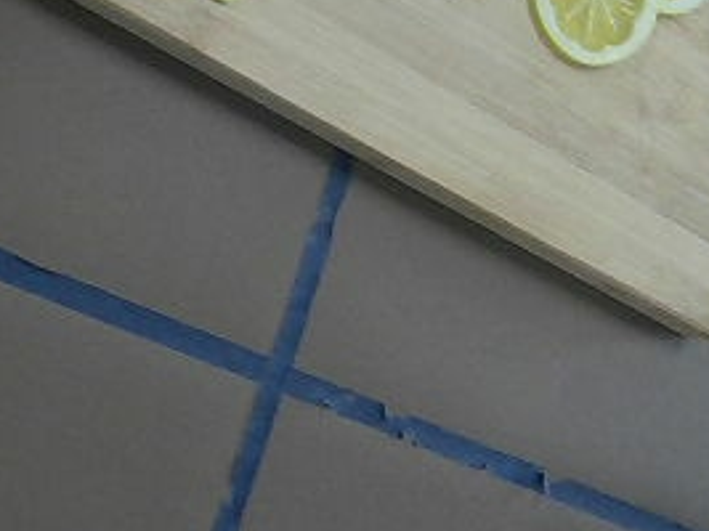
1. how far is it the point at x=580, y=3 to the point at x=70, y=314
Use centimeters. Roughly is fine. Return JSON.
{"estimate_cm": 23}
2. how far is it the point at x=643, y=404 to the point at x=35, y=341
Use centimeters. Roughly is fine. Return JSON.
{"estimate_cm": 26}
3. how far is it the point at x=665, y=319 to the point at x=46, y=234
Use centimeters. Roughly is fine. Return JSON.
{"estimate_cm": 26}
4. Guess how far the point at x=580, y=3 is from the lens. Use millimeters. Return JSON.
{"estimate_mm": 492}
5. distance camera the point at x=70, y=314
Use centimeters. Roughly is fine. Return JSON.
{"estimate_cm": 41}
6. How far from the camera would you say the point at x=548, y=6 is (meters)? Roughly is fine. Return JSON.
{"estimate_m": 0.48}
